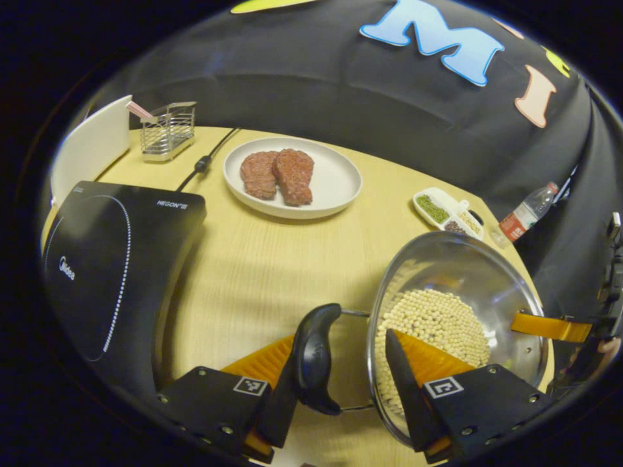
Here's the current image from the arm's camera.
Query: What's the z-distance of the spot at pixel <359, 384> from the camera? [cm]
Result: The camera is 13.9 centimetres from the spot at pixel <359, 384>.
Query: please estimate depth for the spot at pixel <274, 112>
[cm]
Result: Maybe 43.6 centimetres.
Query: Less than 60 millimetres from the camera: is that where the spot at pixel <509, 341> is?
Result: no
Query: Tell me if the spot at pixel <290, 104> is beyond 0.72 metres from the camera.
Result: no
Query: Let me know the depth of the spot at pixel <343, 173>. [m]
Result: Roughly 0.350 metres.
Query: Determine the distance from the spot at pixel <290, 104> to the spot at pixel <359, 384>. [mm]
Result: Looks like 597 millimetres.
